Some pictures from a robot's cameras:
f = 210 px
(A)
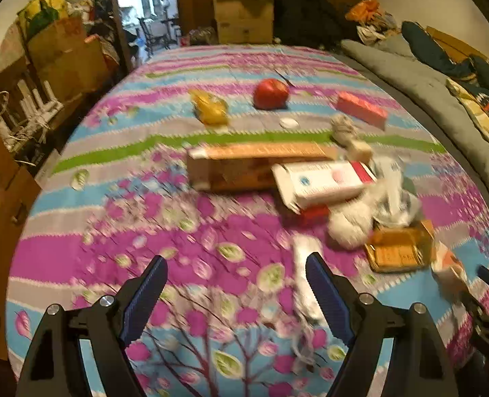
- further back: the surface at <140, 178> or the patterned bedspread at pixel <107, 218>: The surface at <140, 178>
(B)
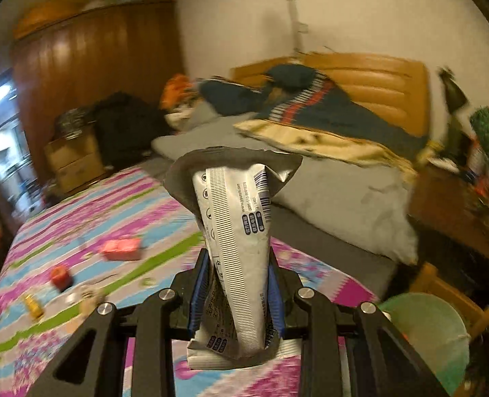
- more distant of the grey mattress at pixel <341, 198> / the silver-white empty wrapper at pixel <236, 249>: The grey mattress
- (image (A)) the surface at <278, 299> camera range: 170 mm
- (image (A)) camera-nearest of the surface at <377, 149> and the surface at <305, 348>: The surface at <305, 348>
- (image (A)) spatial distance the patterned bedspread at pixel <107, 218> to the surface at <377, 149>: 473 mm
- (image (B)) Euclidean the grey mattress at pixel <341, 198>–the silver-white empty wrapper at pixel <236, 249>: 474 mm
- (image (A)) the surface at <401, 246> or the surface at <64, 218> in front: The surface at <401, 246>
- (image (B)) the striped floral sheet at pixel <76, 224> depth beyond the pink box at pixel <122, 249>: 195 mm
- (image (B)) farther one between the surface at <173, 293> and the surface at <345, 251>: The surface at <345, 251>
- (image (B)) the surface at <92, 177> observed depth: 1392 mm
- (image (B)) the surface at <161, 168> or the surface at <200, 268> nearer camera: The surface at <200, 268>
